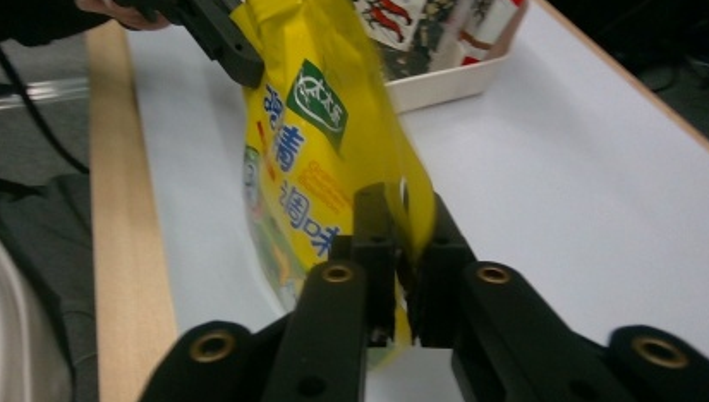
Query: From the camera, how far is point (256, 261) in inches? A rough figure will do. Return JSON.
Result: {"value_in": 10}
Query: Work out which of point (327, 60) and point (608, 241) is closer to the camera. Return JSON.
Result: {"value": "point (327, 60)"}
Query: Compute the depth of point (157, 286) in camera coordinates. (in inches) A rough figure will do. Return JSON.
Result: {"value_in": 11}
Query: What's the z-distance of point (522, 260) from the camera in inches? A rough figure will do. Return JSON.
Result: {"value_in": 11}
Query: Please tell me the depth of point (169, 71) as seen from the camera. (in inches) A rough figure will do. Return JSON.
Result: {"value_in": 14}
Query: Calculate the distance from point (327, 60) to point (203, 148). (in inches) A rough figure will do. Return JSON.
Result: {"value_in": 9}
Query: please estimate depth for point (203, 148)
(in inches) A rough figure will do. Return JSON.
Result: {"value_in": 12}
